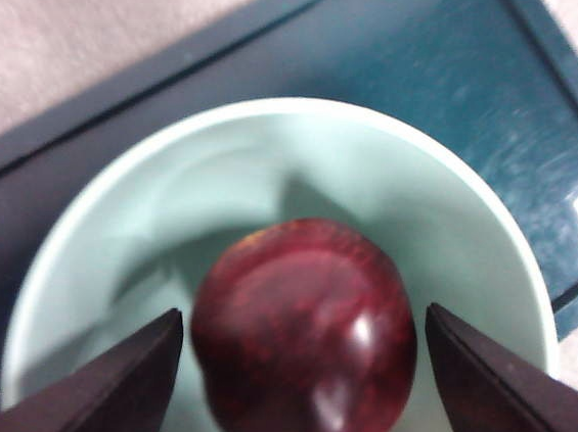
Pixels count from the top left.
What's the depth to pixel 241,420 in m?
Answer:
The depth is 0.101 m.
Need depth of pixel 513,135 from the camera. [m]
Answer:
Looks like 0.174 m.
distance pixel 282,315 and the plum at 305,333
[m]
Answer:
0.006 m
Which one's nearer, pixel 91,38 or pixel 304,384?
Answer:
Closer: pixel 304,384
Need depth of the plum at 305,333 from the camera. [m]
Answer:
Maybe 0.098 m.
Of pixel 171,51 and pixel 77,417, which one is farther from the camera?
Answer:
The more distant is pixel 171,51.
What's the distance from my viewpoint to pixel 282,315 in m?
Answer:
Maybe 0.100 m.
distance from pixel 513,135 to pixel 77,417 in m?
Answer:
The distance is about 0.166 m.
